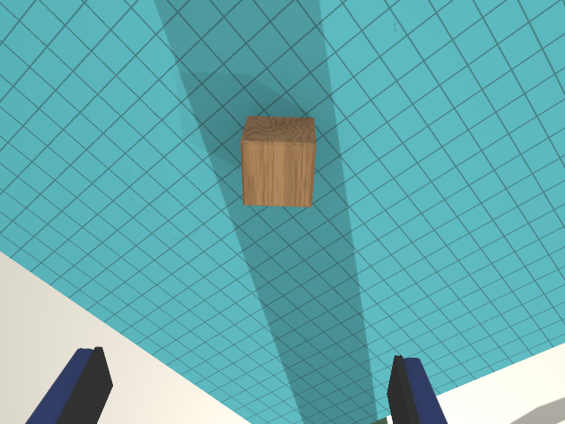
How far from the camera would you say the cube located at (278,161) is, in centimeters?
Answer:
About 21.8cm.
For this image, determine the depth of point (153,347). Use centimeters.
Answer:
About 35.3cm.
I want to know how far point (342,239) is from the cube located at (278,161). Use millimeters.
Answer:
About 94mm.
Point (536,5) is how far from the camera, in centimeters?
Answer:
About 21.0cm.
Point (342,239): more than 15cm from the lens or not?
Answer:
Yes.
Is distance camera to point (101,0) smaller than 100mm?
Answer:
No.
